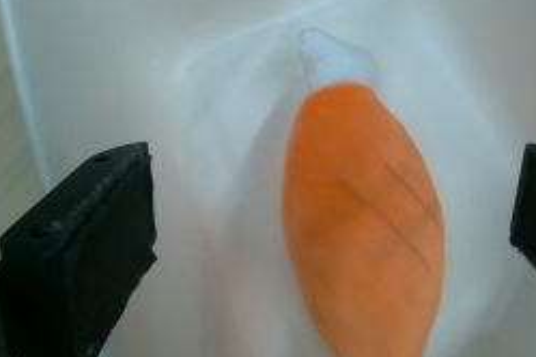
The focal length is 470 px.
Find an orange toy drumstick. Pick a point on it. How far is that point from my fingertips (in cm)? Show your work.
Where the fingertips would meet: pixel (332, 171), depth ≈ 11.4 cm
Orange toy drumstick: pixel (364, 213), depth ≈ 20.6 cm
Ahead = object depth − fingertip depth = 20.6 − 11.4 = 9.2 cm
Right of the fingertips ≈ 2.2 cm
Down from the fingertips ≈ 2.5 cm
Total distance = √(ahead² + right² + down²) = √(9.2² + 2.2² + 2.5²) = 9.8 cm
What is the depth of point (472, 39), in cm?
26.0
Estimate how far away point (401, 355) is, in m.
0.20
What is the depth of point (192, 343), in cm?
23.3
